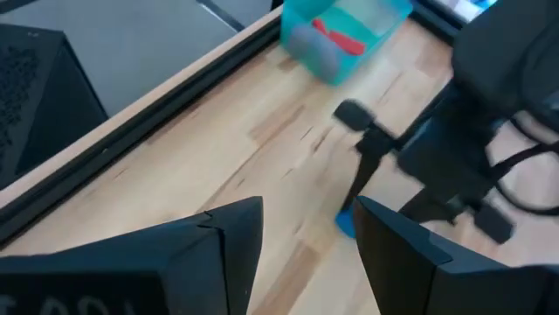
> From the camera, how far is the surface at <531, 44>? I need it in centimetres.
15.4 cm or so.
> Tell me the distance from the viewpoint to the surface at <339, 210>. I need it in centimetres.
Around 32.4 cm.
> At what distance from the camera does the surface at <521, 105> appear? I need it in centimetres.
Close to 15.8 cm.
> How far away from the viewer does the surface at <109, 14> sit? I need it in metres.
It's roughly 1.413 m from the lens.
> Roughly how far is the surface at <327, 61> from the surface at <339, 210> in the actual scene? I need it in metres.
Straight line: 0.196 m.
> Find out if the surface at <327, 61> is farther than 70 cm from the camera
no
